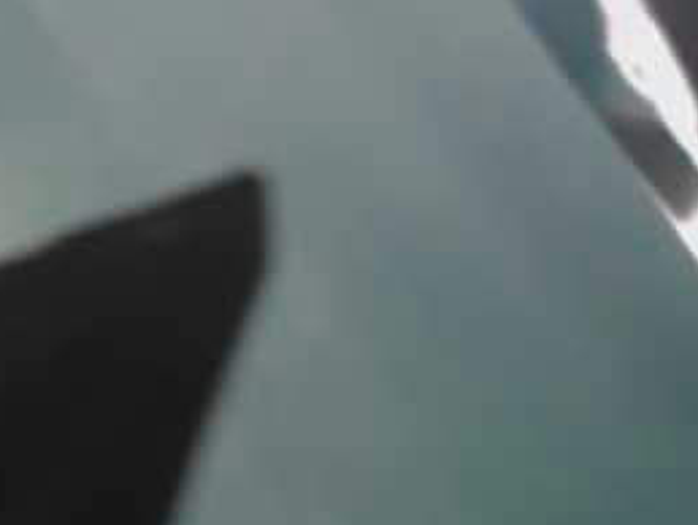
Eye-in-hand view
How much distance separates the camera from the spot at (639,101) in mm? Number only.

333

Need depth of the spot at (263,461) from the camera. (Unit: mm) Number only.

90

Need depth of the spot at (656,55) from the camera. (Unit: mm) Number only.

325

Depth to the spot at (79,358), please. (Unit: mm) Number only.

98

If I'm looking through this camera, how far away is the spot at (217,31) in mm? Number only.

455

